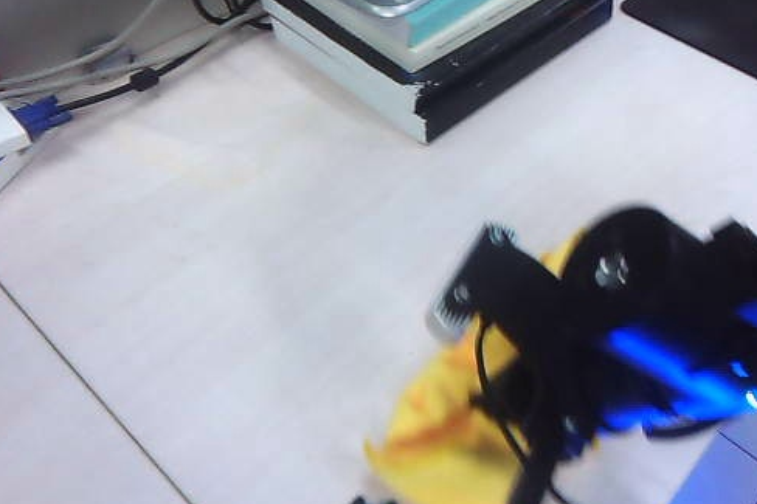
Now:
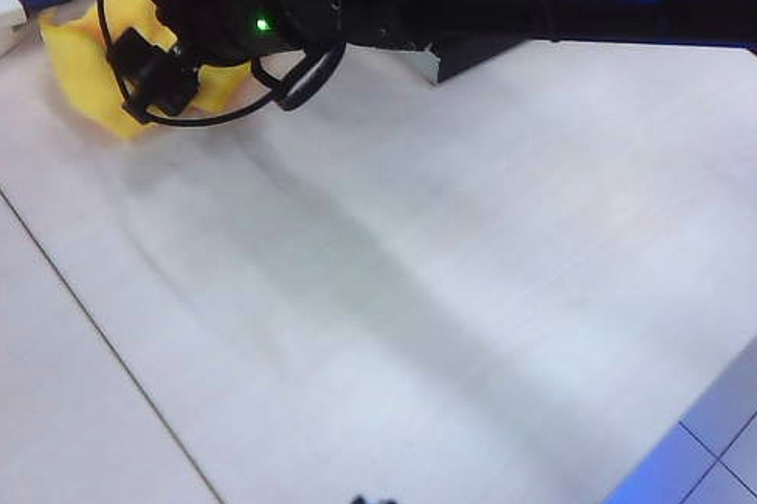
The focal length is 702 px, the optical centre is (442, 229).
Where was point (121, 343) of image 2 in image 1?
[150, 442]
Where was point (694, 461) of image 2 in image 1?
[750, 475]
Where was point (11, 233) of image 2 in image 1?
[36, 349]
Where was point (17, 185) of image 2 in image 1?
[37, 301]
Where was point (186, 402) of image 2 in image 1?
[218, 492]
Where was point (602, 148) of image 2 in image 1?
[596, 182]
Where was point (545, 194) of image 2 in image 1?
[545, 236]
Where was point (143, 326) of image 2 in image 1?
[169, 422]
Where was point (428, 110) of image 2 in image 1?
[421, 171]
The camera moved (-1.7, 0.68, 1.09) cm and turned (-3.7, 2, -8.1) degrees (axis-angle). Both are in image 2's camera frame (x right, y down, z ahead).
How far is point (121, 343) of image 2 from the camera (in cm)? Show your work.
Match in image 1: (150, 442)
Lens distortion: small
Without the rotation = (150, 442) rotated by (3.7, -2, 8.1) degrees = (102, 352)
Disparity in x = 102 − 121 = -19 px
Pixels from centre = 102 − 442 = -340 px
Depth = (focal length × move right − pixels from centre × move ahead) ÷ disparity = (702 × (-1.7) − (-340) × 1.09) ÷ (-19) = (-1193.4 − (-370.6)) ÷ (-19) = -822.8 ÷ (-19) = 43.3 cm
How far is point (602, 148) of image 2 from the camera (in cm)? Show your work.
Match in image 1: (596, 182)
Lens distortion: small
Without the rotation = (596, 182) rotated by (3.7, -2, 8.1) degrees = (580, 157)
Disparity in x = 580 − 602 = -22 px
Pixels from centre = 580 − 442 = 138 px
Depth = (focal length × move right − pixels from centre × move ahead) ÷ disparity = (702 × (-1.7) − 138 × 1.09) ÷ (-22) = (-1193.4 − 150.42) ÷ (-22) = -1343.82 ÷ (-22) = 61.1 cm
